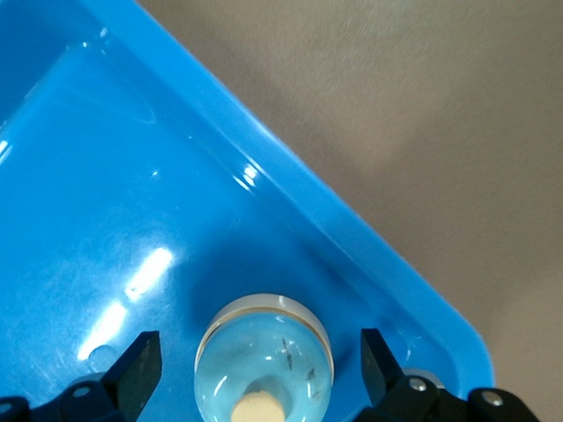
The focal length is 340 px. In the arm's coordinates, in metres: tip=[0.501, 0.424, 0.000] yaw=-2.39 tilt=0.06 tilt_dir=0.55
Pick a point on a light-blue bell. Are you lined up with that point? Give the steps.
Light-blue bell: pixel (265, 370)
Spot straight below the gripper: (260, 336)
Offset right in the picture ≈ 0.005 m
Offset up in the picture ≈ -0.001 m
Picture right, in the arm's axes = (cos(yaw), sin(yaw)) = (cos(-2.39), sin(-2.39)) = (-0.731, -0.683)
Picture up, in the arm's axes = (-sin(yaw), cos(yaw)) = (0.683, -0.731)
Move = offset right × picture right + offset up × picture up = 0.005 × (-0.731, -0.683) + (-0.001) × (0.683, -0.731) = (-0.004, -0.003) m
Target = tip + move = (0.501, 0.424) + (-0.004, -0.003) = (0.497, 0.421) m
Length of the move = √((-0.004)² + (-0.003)²) = 0.005 m
Lined up (within 0.02 m)? 0.005 < 0.02, so yes
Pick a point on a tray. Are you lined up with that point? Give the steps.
Tray: pixel (352, 238)
Spot straight below the gripper: (260, 336)
Offset right in the picture ≈ 0.040 m
Offset up in the picture ≈ 0.052 m
Picture right, in the arm's axes = (cos(yaw), sin(yaw)) = (cos(-2.39), sin(-2.39)) = (-0.731, -0.683)
Picture up, in the arm's axes = (-sin(yaw), cos(yaw)) = (0.683, -0.731)
Move = offset right × picture right + offset up × picture up = 0.040 × (-0.731, -0.683) + 0.052 × (0.683, -0.731) = (0.006, -0.065) m
Target = tip + move = (0.501, 0.424) + (0.006, -0.065) = (0.507, 0.359) m
Length of the move = √(0.006² + (-0.065)²) = 0.065 m
Lined up (within 0.02 m)? 0.065 ≥ 0.02, so no
